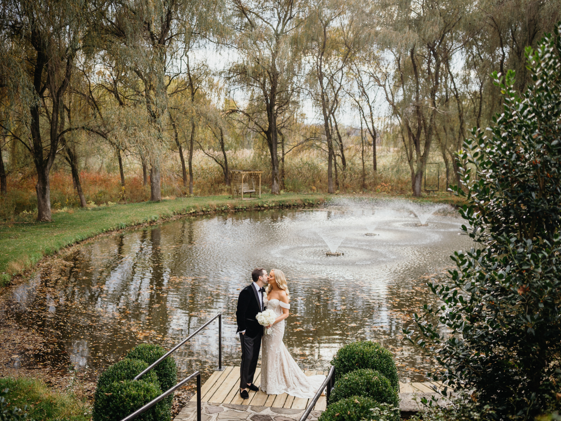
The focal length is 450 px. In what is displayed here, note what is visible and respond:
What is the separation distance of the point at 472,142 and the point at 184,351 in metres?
6.68

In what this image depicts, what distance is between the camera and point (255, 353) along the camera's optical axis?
652 centimetres

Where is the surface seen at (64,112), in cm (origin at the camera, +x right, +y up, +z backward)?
(-1124, 511, -2321)

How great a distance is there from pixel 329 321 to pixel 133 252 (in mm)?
9084

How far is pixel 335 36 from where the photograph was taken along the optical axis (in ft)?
113

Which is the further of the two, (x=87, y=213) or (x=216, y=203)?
(x=216, y=203)

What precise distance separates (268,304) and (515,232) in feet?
13.0

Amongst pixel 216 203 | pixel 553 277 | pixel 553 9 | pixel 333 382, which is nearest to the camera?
pixel 553 277

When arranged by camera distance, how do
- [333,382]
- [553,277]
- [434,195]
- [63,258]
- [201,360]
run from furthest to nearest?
1. [434,195]
2. [63,258]
3. [201,360]
4. [333,382]
5. [553,277]

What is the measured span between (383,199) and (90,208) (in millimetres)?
19715

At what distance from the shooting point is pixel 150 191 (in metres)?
31.0

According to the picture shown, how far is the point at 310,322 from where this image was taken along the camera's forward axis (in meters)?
9.81

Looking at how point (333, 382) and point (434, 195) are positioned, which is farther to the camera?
point (434, 195)

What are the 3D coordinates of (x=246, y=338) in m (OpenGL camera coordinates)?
(-0.49, -1.85, -6.51)

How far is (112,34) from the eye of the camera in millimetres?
21605

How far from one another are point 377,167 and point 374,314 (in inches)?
1202

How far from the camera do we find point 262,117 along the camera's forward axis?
35173mm

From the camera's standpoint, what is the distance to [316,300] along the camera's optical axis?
11.2 m

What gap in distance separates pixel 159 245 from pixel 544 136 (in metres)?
15.7

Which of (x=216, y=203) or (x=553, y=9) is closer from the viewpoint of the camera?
(x=553, y=9)

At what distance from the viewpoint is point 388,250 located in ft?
54.9

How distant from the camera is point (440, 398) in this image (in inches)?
173

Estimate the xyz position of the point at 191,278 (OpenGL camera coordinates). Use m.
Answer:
(-2.59, -1.98, -13.06)
